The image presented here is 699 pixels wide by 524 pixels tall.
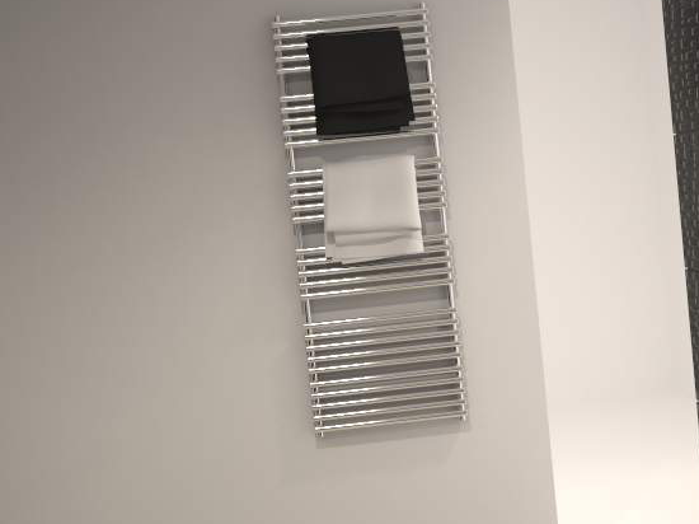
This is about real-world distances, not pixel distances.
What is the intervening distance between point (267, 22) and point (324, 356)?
1031 mm

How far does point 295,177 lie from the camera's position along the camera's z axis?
11.2 feet

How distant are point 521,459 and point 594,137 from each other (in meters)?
3.35

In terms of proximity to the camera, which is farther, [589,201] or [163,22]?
[589,201]

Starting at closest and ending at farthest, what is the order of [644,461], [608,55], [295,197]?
[295,197], [644,461], [608,55]

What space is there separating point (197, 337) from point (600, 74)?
148 inches

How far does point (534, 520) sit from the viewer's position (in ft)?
11.6

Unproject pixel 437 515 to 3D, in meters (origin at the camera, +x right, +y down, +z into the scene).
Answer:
(0.28, 0.79, 3.53)

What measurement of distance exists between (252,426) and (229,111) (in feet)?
3.18

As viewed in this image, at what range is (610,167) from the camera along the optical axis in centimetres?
648

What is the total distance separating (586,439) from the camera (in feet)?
18.4

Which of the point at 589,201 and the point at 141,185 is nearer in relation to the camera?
the point at 141,185

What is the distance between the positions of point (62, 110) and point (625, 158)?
12.9 ft

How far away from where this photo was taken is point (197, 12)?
3421 millimetres

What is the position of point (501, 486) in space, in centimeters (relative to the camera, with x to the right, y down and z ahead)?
(48, 71, 353)

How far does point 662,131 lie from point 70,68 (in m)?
3.85

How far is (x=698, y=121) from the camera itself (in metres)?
2.14

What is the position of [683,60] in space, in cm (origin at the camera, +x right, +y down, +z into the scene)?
(66, -40, 219)

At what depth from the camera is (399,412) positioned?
3.51m

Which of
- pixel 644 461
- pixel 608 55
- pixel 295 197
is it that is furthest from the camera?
pixel 608 55

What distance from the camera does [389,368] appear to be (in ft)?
11.5

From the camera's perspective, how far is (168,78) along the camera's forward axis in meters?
3.43

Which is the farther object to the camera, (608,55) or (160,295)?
(608,55)
